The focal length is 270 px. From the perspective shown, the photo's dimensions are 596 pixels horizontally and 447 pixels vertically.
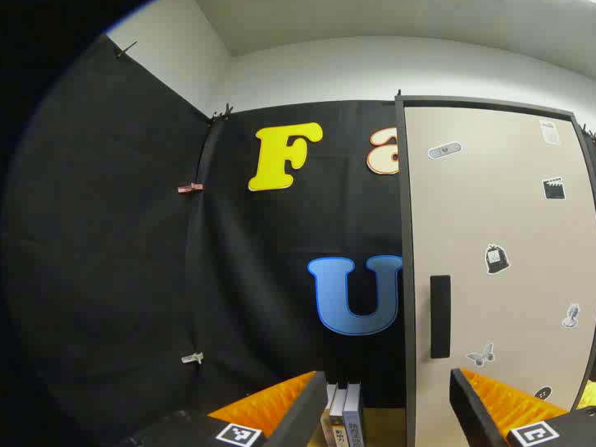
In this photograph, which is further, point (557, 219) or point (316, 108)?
point (316, 108)

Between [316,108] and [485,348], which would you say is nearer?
[485,348]

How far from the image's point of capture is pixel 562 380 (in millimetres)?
203

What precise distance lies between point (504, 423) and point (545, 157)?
48.8 centimetres

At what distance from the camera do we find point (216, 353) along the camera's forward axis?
34.94 inches

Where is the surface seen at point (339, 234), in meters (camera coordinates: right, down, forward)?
(0.138, 0.040, 0.859)

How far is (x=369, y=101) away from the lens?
0.946 metres

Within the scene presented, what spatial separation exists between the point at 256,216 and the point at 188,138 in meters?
0.477

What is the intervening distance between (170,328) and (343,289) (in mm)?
639

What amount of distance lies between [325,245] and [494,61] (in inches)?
52.11

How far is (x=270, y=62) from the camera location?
117.0 centimetres

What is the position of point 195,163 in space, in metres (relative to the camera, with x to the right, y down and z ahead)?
(-0.439, -0.278, 1.010)

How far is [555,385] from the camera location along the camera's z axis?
0.681 ft

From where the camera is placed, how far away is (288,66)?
1123 millimetres

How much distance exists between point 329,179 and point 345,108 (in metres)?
0.363

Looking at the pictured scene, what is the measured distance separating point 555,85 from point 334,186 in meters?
1.324

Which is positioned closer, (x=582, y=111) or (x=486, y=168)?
(x=486, y=168)

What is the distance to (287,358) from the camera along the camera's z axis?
837 mm

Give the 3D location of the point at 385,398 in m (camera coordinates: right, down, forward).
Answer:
(0.256, 0.705, 0.702)

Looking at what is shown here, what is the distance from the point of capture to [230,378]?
878 mm

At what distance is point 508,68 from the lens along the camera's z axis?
30.70 inches
